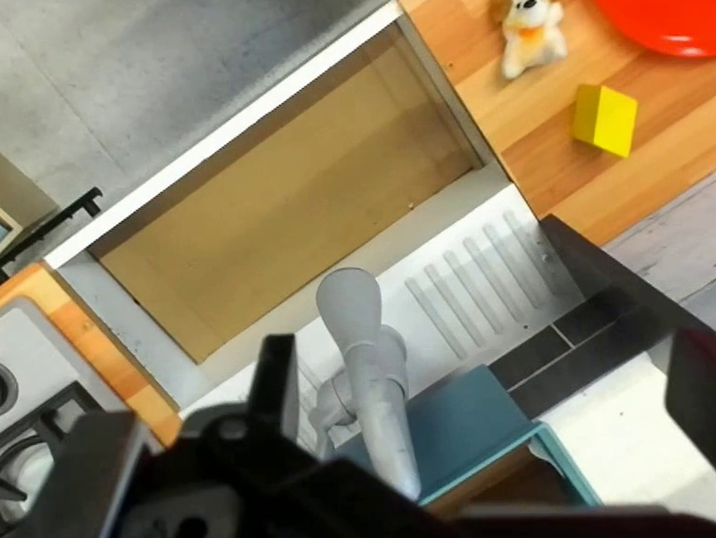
**How far away from the viewer does the point at (x=488, y=149) sit? Report lengths in cm. Roughly is fine. Digits only.**
56

**Checking: how far is the point at (x=562, y=123) from my camera right now? Report lengths in cm. Roughly is fine. Digits only.**
51

**How far into the scene is the point at (x=47, y=263), counting from the camera? Report lengths in cm. Roughly is fine. Digits only.**
53

**Find the distance between the point at (x=535, y=217) and the point at (x=274, y=261). Report lengths in cm. Roughly is fine. Digits only.**
24

